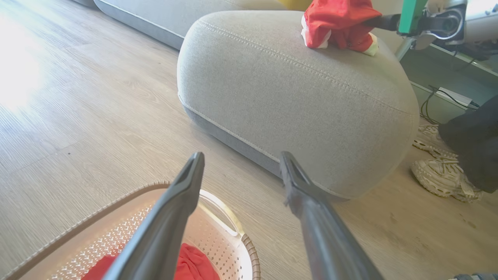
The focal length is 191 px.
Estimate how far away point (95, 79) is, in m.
0.716
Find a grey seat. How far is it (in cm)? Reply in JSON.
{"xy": [292, 97], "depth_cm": 38.7}
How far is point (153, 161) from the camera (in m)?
0.520
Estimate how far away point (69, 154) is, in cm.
47.0
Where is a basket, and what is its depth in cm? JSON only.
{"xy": [233, 217], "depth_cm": 28.2}
